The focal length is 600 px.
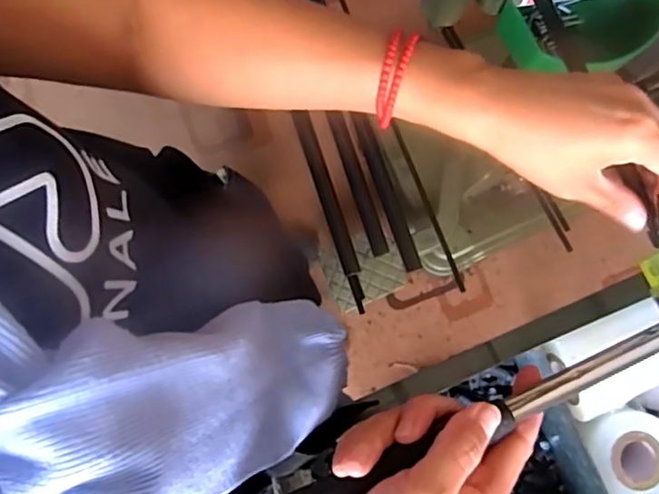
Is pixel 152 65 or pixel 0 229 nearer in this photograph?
pixel 0 229

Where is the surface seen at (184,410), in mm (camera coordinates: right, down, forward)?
(-51, 57, 222)

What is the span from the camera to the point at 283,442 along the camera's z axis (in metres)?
0.337

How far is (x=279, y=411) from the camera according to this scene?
1.089ft

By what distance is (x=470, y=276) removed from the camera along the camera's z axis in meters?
1.320

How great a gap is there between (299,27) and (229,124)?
42.82 inches

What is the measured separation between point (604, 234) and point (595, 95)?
3.482ft

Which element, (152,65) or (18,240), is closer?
(18,240)

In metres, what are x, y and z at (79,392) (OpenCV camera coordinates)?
(-0.068, 0.039, 0.172)

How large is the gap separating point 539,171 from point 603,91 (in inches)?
1.99

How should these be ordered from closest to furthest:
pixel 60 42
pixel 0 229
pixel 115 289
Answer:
pixel 0 229
pixel 115 289
pixel 60 42

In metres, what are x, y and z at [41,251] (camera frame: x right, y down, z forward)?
(-0.086, 0.001, 0.185)

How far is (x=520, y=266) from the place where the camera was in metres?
1.296

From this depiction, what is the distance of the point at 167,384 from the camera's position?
20.8 centimetres

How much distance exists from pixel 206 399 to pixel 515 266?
1.152 metres

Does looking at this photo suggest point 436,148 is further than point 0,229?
Yes

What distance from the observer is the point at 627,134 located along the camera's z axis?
0.901ft

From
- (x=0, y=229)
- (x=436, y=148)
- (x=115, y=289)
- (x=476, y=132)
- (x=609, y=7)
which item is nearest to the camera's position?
(x=0, y=229)

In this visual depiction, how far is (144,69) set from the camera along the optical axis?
0.306 meters

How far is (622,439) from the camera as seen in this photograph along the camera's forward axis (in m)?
0.421

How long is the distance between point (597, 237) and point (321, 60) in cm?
110.4

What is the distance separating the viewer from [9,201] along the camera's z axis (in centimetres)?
17.7

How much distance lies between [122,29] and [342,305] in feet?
3.151
